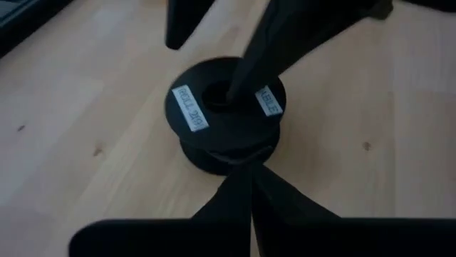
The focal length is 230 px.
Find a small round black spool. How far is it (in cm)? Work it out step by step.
Position in the image: (241, 131)
Opposite edges: (175, 132), (284, 92)
Apparent span = √((284 − 175)² + (132 − 92)²) = 116 px
Physical span ≈ 6.3 cm
Distance = focal length × physical span / apparent span = 230 × 6.3 / 116 = 12.5 cm
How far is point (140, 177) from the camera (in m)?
0.147
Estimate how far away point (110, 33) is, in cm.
23.8
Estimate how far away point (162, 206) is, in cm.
13.5
